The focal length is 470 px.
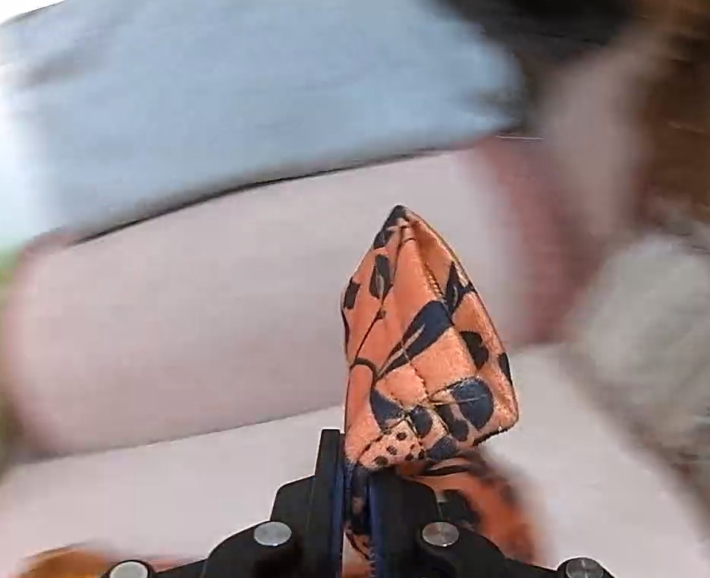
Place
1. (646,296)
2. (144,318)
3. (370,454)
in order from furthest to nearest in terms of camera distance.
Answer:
1. (144,318)
2. (646,296)
3. (370,454)

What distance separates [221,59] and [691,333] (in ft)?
1.935

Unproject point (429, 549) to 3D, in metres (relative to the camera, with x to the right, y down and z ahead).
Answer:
(0.013, 0.044, 0.070)

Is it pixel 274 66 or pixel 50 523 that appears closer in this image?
pixel 50 523

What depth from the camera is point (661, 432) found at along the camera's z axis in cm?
32.3

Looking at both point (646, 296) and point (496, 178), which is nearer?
point (646, 296)

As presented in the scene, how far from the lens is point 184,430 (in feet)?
1.671

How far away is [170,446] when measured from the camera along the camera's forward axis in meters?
0.481

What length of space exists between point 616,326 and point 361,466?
0.392 meters

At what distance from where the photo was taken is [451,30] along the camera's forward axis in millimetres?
562

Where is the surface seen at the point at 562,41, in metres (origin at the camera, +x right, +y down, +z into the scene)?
(0.270, -0.326, 0.508)

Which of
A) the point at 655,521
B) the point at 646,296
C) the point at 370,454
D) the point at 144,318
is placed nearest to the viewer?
the point at 370,454

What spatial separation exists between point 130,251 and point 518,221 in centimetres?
46.1

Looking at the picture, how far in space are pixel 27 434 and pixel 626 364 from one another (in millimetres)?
739

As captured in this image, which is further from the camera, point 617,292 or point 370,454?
point 617,292

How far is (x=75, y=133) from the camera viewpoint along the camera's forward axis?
1.737 feet

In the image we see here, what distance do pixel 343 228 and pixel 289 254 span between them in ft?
0.214

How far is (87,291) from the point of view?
0.505 m

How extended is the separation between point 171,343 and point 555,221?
479mm

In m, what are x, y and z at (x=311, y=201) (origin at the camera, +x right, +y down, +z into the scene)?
(-0.049, -0.099, 0.522)

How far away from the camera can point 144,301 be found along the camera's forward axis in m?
0.500

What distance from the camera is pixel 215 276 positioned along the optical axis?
19.79 inches

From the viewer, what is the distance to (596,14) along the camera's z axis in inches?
17.74
